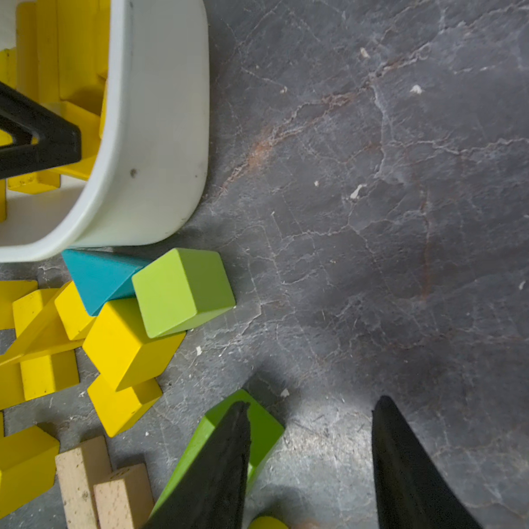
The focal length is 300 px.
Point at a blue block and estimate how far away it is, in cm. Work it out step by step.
Pixel: (101, 270)
Opposite edges: (75, 285), (137, 257)
Span in the image = √((137 − 75)² + (285 − 257)²) = 68 px
Real span ≈ 3.5 cm
Distance from the camera = focal length × real span ÷ span in the image = 300 × 3.5 ÷ 68 = 15.4 cm
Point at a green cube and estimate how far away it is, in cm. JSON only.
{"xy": [183, 291], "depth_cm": 12.9}
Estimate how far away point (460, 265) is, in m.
0.12
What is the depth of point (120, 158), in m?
0.10
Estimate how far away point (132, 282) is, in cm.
14.5
